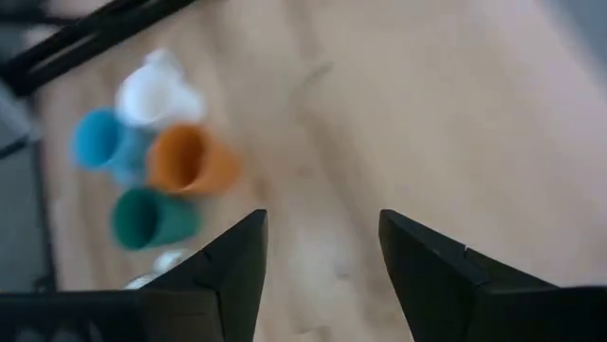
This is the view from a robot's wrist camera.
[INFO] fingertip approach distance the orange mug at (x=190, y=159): 32.2 centimeters.
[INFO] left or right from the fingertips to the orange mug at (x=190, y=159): Left.
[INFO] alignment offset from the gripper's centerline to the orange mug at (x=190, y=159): Left: 17.0 centimeters and down: 8.5 centimeters.
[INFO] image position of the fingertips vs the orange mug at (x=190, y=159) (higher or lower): Lower.
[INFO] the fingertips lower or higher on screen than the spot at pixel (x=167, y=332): Higher.
